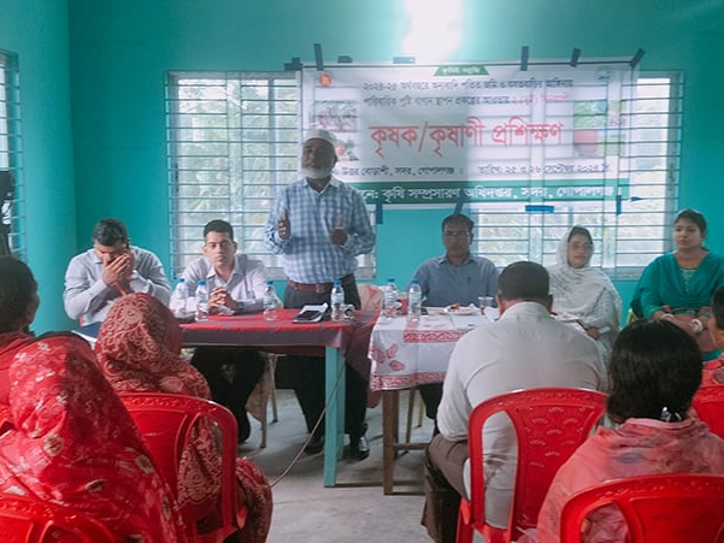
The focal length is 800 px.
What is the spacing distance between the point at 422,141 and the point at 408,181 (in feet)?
0.93

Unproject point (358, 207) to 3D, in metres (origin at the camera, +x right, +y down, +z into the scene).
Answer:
(-0.02, -0.38, 4.72)

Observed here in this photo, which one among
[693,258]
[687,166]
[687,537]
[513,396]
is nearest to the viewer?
[687,537]

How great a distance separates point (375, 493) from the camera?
3685 mm

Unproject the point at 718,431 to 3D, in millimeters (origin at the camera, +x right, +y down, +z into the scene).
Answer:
(1058, 475, 2338)

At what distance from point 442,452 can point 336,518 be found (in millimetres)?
970

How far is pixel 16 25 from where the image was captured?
470 centimetres

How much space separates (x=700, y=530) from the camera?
155 cm

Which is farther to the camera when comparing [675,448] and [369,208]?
[369,208]

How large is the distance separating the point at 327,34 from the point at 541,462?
386cm

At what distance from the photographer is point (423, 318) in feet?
13.2

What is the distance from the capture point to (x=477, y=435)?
7.37 feet

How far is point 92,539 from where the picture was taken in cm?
146

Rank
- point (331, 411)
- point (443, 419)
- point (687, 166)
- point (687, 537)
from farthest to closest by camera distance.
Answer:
point (687, 166), point (331, 411), point (443, 419), point (687, 537)

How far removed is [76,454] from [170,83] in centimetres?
438

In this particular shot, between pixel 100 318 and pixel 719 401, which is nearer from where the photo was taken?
pixel 719 401

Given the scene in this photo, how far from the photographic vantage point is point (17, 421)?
1.51m

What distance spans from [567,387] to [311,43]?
3663 millimetres

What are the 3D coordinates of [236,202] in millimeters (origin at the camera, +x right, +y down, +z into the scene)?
(-869, -478, 5585)

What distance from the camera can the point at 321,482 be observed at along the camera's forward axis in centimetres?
382

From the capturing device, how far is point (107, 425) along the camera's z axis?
1.53 m

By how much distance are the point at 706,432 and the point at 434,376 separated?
1.98 m

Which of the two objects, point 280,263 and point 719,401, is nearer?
point 719,401
